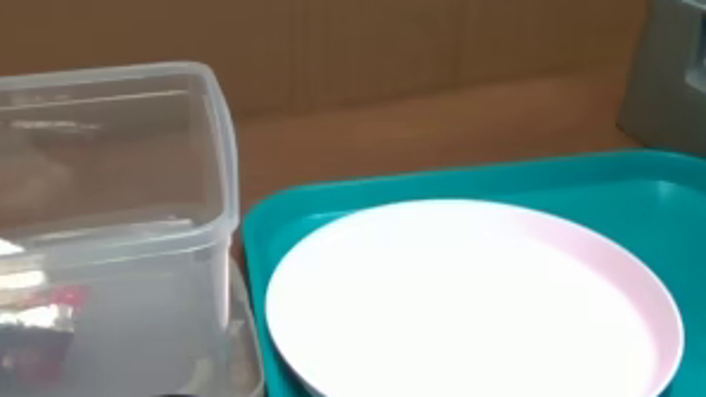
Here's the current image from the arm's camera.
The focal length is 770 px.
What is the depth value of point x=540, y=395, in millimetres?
341 mm
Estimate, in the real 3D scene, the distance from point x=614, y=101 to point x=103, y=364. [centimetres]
48.9 cm
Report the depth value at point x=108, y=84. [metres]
0.411 m
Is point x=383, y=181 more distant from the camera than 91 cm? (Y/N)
N
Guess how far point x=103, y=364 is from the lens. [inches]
11.5 in
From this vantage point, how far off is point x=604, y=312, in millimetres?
386 mm
